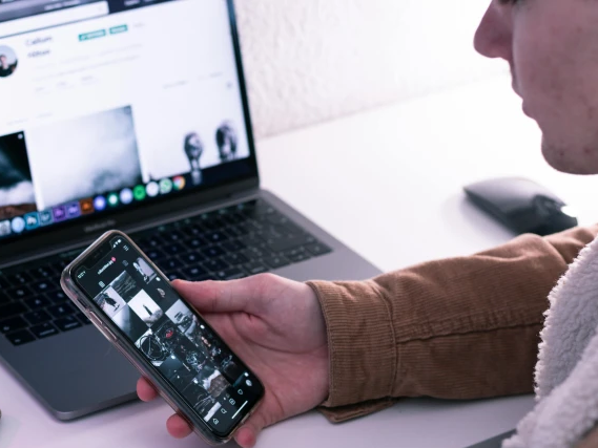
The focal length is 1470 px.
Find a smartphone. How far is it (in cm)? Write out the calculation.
Position in the image: (162, 336)
Opposite edges: (84, 252), (242, 422)
Apparent span = √((242 − 84)² + (422 − 252)²) = 232 px
Actual span ≈ 14.1 cm
Depth = focal length × actual span ÷ apparent span = 1470 × 14.1 ÷ 232 = 89.3 cm
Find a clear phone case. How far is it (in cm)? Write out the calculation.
Position in the image: (132, 349)
Opposite edges: (76, 259), (219, 444)
Apparent span = √((219 − 76)² + (444 − 259)²) = 234 px
Actual span ≈ 14.0 cm
Depth = focal length × actual span ÷ apparent span = 1470 × 14.0 ÷ 234 = 87.9 cm
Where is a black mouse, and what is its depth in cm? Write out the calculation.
Position in the image: (521, 206)
Opposite edges: (465, 187), (577, 225)
Apparent span = √((577 − 465)² + (225 − 187)²) = 118 px
Actual span ≈ 8.7 cm
Depth = focal length × actual span ÷ apparent span = 1470 × 8.7 ÷ 118 = 108.4 cm
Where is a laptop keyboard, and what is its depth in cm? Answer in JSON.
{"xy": [165, 244], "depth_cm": 106.7}
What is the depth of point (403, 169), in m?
1.180
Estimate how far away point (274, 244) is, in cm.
106.1
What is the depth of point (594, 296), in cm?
87.0
